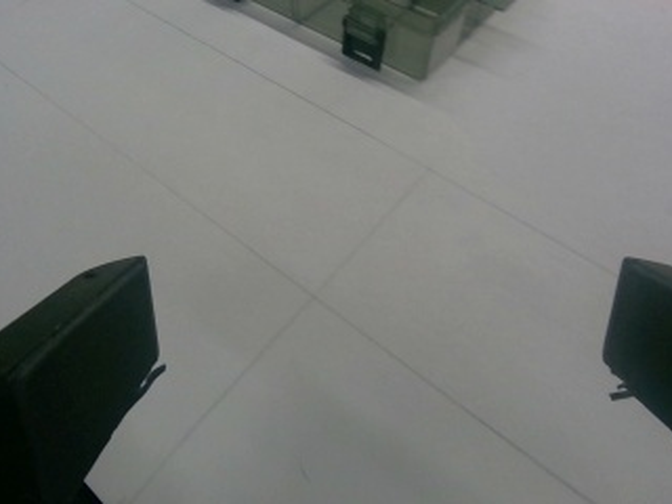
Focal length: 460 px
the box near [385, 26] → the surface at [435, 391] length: 7.6 in
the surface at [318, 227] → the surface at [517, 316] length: 3.9 in
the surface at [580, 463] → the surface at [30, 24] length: 15.8 in
